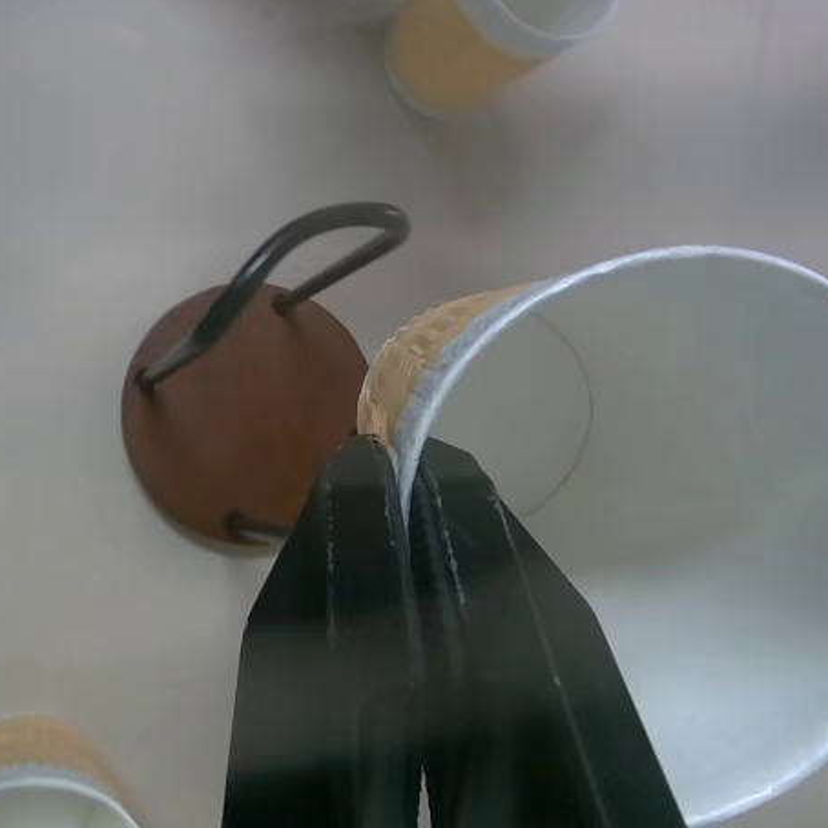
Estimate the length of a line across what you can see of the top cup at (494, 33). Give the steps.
Real span ≈ 8.1 cm
Opposite edges: (391, 33), (589, 33)
Span in pixels = 589 - 391 = 198 px
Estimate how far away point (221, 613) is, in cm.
28.2
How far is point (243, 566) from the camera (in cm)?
28.7
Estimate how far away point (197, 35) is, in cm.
30.6
